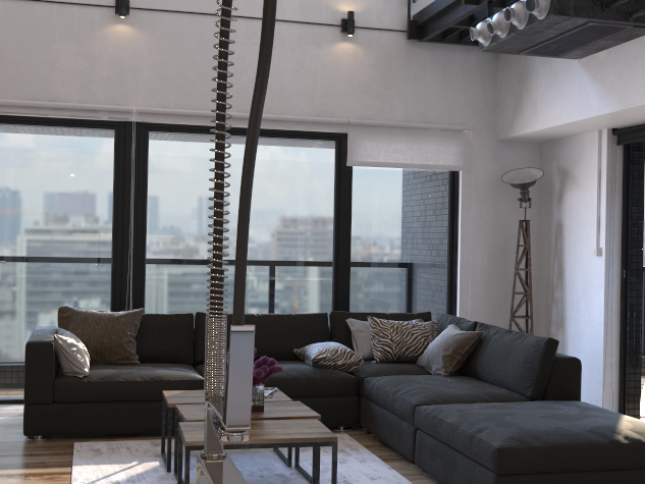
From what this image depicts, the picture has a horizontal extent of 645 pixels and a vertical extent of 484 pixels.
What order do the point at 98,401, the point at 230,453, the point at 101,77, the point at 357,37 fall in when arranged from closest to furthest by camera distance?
the point at 230,453, the point at 98,401, the point at 101,77, the point at 357,37

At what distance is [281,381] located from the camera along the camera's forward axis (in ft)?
18.4

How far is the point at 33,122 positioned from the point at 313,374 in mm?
2737

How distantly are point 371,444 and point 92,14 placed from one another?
3630 mm

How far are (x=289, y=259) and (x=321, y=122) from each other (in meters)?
1.08

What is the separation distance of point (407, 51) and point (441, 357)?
262 cm

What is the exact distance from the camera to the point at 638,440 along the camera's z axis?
13.2 feet

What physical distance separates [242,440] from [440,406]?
13.0 ft

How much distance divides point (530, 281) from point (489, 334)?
4.91 feet

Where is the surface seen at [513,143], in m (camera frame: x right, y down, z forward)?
(1.55, -0.80, 7.34)

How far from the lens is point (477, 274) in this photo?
726 cm

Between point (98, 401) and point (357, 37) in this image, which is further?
point (357, 37)

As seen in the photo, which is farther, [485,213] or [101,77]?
[485,213]

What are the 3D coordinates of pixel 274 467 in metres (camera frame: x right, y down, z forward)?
(-0.25, 1.18, 4.75)

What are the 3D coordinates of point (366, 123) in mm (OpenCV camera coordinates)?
(339, -914, 6979)

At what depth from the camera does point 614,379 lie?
21.2ft

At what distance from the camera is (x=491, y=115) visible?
287 inches

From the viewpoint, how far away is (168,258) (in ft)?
22.1

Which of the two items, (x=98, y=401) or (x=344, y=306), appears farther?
(x=344, y=306)

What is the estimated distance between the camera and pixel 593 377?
6.56m

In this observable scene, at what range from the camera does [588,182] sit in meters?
6.67

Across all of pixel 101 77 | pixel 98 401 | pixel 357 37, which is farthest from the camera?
pixel 357 37

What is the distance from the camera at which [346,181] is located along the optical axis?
704 cm
